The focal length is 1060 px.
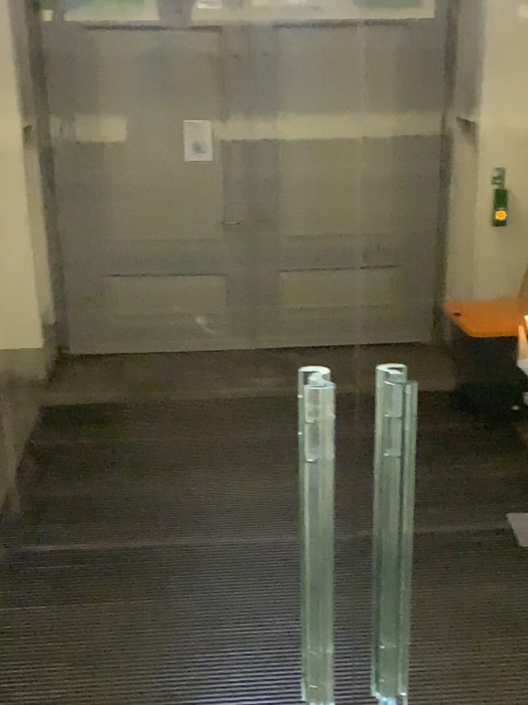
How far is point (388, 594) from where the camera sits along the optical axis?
480cm

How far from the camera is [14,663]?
4336 mm

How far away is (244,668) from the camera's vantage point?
4.29 meters

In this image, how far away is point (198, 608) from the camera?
15.6ft

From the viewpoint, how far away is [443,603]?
15.5 ft
